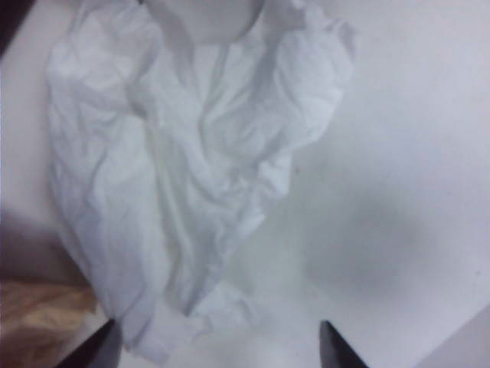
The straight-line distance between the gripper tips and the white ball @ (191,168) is 48 millimetres.
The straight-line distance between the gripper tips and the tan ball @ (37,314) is 71 millimetres.
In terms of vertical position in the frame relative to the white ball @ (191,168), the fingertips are further down.
